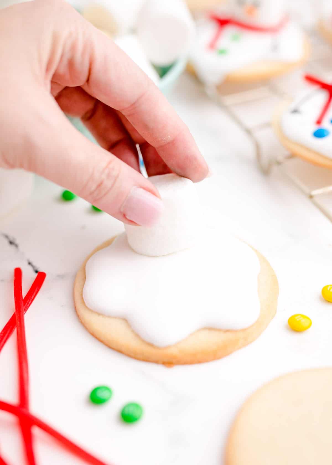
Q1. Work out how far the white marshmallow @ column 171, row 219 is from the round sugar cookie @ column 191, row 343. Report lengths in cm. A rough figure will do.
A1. 5

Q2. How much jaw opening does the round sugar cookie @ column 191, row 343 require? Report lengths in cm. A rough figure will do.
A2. 7

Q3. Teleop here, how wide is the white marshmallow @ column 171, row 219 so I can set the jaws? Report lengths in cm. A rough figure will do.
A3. 3

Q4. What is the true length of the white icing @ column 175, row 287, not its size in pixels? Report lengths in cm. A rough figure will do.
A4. 7

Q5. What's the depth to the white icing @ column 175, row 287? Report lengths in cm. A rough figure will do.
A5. 27

